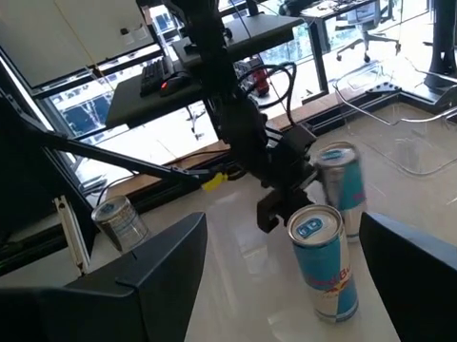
**Question:** Which one is farther, camera-wise: the blue can at (316, 233) or the silver soda can at (338, 158)?
[A] the silver soda can
[B] the blue can
**Answer:** [A]

**Question:** the blue can at (316, 233), width
[A] 4.8 centimetres
[B] 7.4 centimetres
**Answer:** [A]

